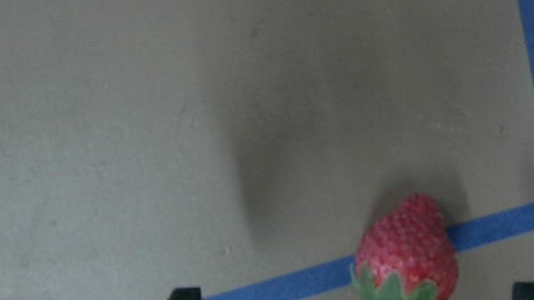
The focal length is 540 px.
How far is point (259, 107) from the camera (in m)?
0.17
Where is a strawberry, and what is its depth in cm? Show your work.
Location: (406, 272)
Edges: (360, 241), (457, 266)
Apparent size = √((457 − 360)² + (266 − 241)²) = 100 px
Physical size ≈ 2.8 cm
Distance from the camera = focal length × physical size / apparent size = 540 × 2.8 / 100 = 15.1 cm
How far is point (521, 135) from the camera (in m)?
0.18
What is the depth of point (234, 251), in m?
0.18
